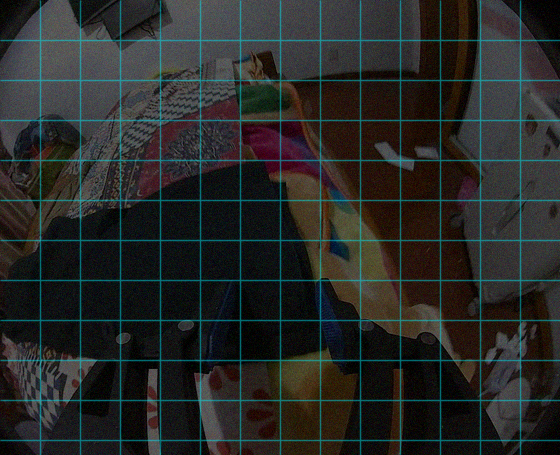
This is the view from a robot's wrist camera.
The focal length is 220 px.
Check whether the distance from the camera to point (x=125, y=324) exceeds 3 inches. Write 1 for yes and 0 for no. 1
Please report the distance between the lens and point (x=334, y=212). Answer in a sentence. The depth of point (x=334, y=212) is 10.9 inches.
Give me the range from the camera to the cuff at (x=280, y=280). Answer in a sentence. The cuff at (x=280, y=280) lies at roughly 5.3 inches from the camera.
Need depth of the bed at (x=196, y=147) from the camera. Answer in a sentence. The z-distance from the camera to the bed at (x=196, y=147) is 11.2 inches.
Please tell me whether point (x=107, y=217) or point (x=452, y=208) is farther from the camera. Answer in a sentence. Of point (x=107, y=217) and point (x=452, y=208), the more distant from the viewpoint is point (x=452, y=208).
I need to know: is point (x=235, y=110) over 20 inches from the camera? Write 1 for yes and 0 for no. 0
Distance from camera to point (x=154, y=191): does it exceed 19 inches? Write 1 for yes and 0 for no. 0
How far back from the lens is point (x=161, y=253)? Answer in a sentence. The distance from the camera to point (x=161, y=253) is 6.2 inches.
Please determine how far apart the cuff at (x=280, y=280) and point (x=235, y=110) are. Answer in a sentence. Point (x=235, y=110) lies at a distance from the cuff at (x=280, y=280) of about 11.3 inches.
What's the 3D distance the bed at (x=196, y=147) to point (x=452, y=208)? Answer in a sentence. A straight line from the bed at (x=196, y=147) to point (x=452, y=208) would be 37.7 inches long.
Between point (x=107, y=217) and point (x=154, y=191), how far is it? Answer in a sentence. Point (x=107, y=217) lies at a distance from point (x=154, y=191) of about 2.9 inches.
